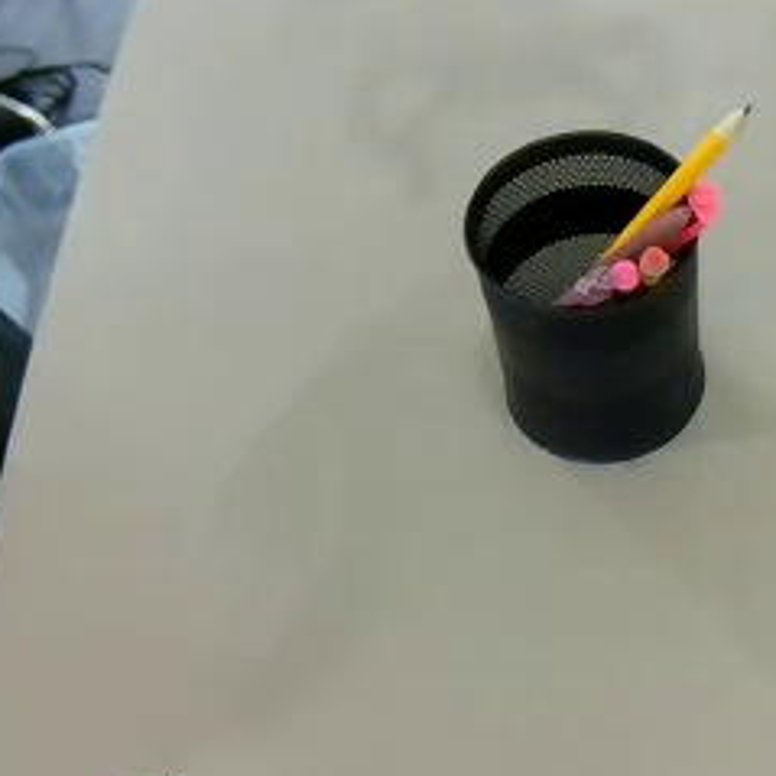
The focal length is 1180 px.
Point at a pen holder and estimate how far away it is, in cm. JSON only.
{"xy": [605, 381], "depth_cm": 41.8}
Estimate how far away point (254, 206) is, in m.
0.565
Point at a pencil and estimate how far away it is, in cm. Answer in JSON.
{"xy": [689, 176], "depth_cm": 35.3}
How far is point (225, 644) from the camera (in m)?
0.448
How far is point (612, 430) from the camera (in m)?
0.443
